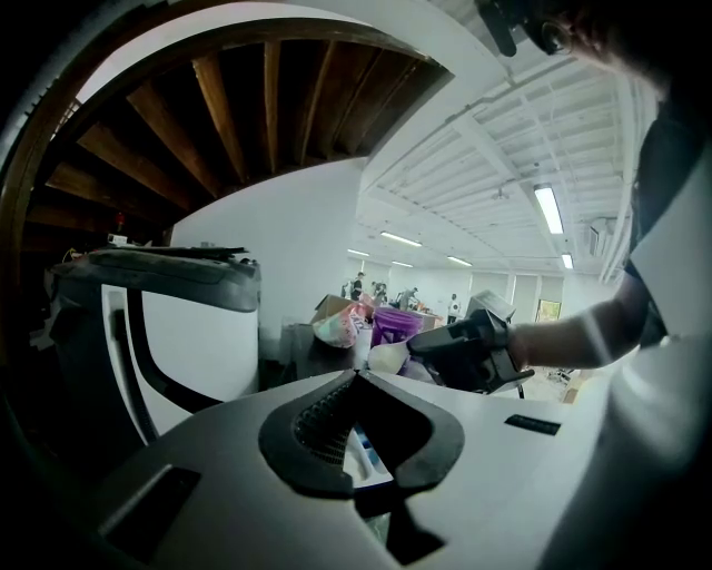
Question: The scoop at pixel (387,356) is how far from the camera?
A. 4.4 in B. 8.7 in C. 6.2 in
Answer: B.

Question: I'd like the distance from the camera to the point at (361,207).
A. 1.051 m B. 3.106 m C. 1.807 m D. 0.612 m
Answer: B.

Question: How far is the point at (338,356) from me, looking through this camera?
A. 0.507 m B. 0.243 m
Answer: A.

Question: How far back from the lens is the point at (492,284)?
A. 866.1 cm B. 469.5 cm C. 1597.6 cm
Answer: B.

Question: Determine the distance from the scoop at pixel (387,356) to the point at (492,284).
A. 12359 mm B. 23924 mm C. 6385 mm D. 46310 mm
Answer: C.

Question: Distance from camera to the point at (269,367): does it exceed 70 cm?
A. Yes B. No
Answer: A.

